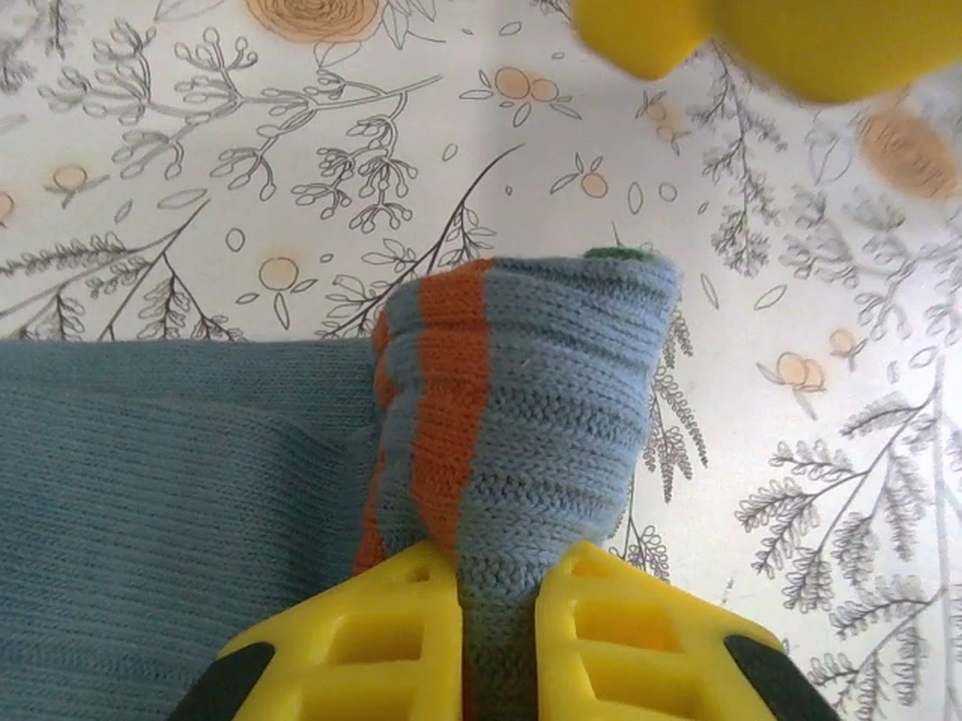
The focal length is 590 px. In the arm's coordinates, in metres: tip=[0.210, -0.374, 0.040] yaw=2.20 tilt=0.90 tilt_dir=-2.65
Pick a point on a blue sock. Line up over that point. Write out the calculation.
Blue sock: at (526, 406)
Where the gripper would land: (497, 575)
Error right in the picture ≈ 0.000 m
Error up in the picture ≈ 0.019 m
Picture right, in the arm's axes = (cos(yaw), sin(yaw)) = (cos(2.20), sin(2.20)) = (-0.589, 0.808)
Picture up, in the arm's axes = (-sin(yaw), cos(yaw)) = (-0.808, -0.589)
Move = error right × picture right + error up × picture up = 0.000 × (-0.589, 0.808) + 0.019 × (-0.808, -0.589) = (-0.015, -0.011) m
New position = tip + move = (0.210, -0.374) + (-0.015, -0.011) = (0.195, -0.385) m
Distance to move = √((-0.015)² + (-0.011)²) = 0.019 m
Already lined up (within 0.02 m)? 0.019 < 0.02, so yes
